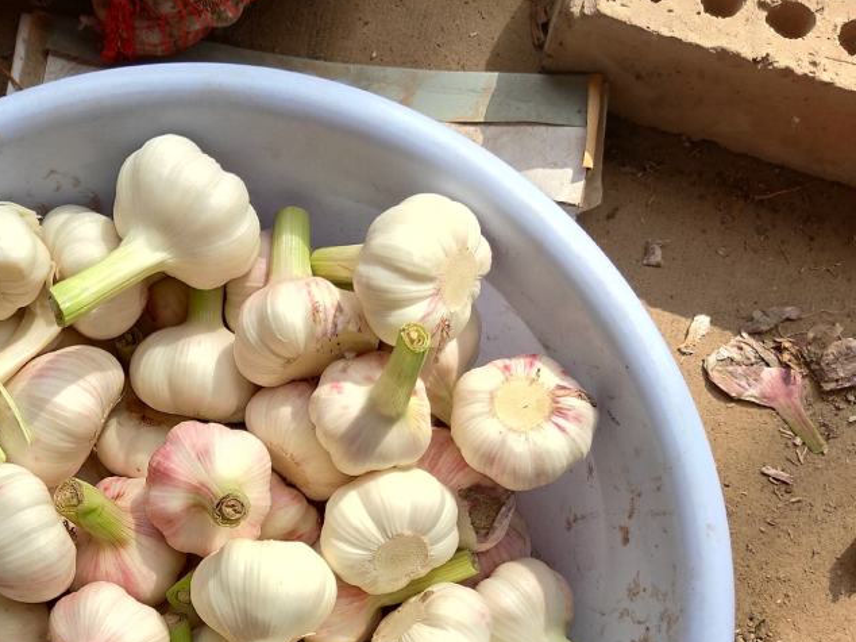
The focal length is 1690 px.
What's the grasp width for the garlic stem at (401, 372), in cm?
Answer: 1.3 centimeters
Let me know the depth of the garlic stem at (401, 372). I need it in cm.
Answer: 64.7 centimeters
